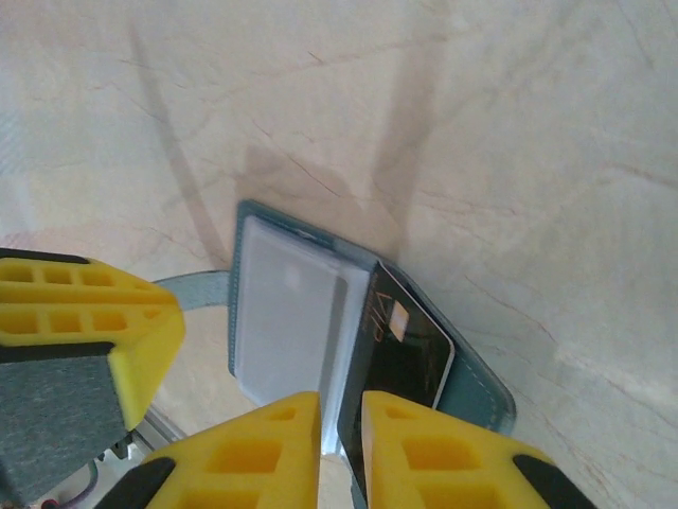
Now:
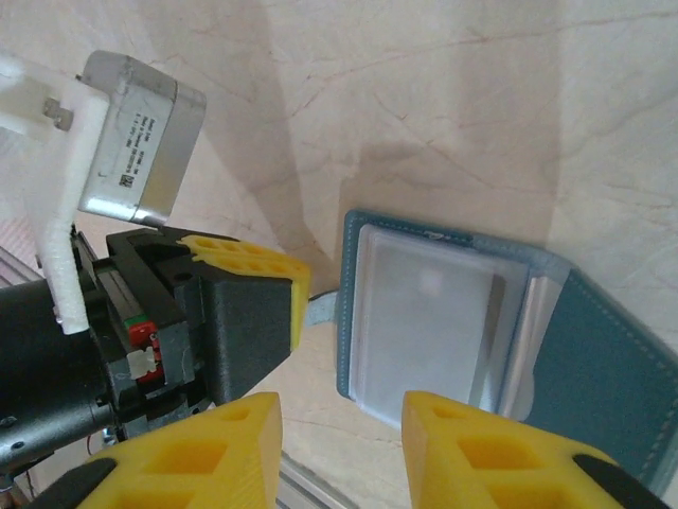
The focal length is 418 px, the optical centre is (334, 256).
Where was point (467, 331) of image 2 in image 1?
[324, 333]
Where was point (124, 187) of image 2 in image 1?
moved
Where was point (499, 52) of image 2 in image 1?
[332, 74]
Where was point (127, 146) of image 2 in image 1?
moved
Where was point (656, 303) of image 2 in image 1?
[471, 306]
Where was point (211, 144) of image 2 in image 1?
[139, 161]
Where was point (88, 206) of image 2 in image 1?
moved
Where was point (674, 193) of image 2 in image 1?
[471, 200]
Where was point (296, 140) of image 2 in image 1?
[197, 156]
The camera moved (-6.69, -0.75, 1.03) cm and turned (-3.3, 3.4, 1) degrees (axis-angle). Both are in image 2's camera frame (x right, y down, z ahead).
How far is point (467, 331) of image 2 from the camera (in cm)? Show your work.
Match in image 1: (324, 333)
Lens distortion: small
Corrected for the turn = (324, 333) rotated by (3.3, -3.4, -1) degrees = (300, 309)
Disparity in x = 300 - 467 = -167 px
Pixels from centre = 300 - 334 = -34 px
Depth = (focal length * move right - pixels from centre * move ahead) / disparity = (418 * (-6.69) - (-34) * 1.03) / (-167) = (-2796.42 - (-35.02)) / (-167) = -2761.4 / (-167) = 16.5 cm
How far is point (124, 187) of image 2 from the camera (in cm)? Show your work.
Match in image 1: it moved, so can't triangulate
Depth by eye ≈ 11.4 cm
